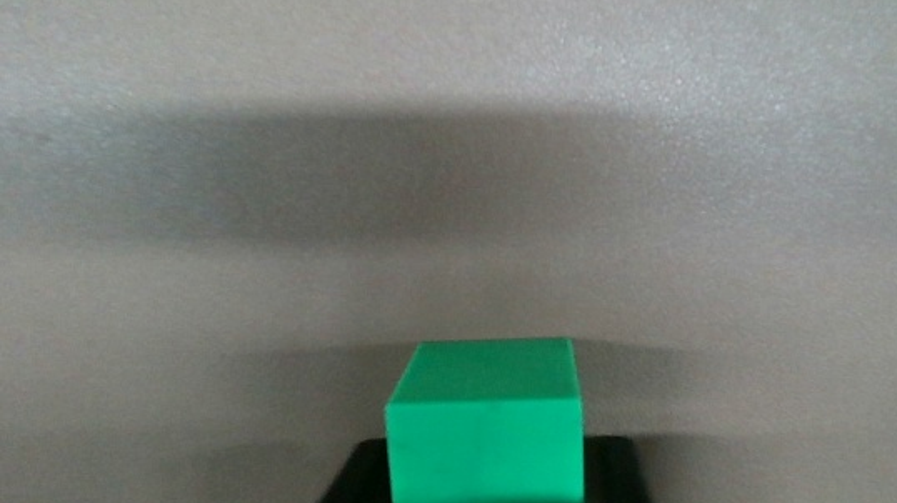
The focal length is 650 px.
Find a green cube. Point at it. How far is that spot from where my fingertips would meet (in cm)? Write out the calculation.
Where the fingertips would meet: at (495, 470), depth ≈ 16.4 cm
Green cube: at (486, 475), depth ≈ 11.5 cm
Forward = object depth - fingertip depth = 11.5 - 16.4 = -4.9 cm
Right of the fingertips ≈ 0.2 cm
Down from the fingertips ≈ -1.7 cm
Distance = √(forward² + right² + down²) = √((-4.9)² + 0.2² + (-1.7)²) = 5.2 cm
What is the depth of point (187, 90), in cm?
13.4
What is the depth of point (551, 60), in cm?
13.3
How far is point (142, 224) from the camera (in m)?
0.138
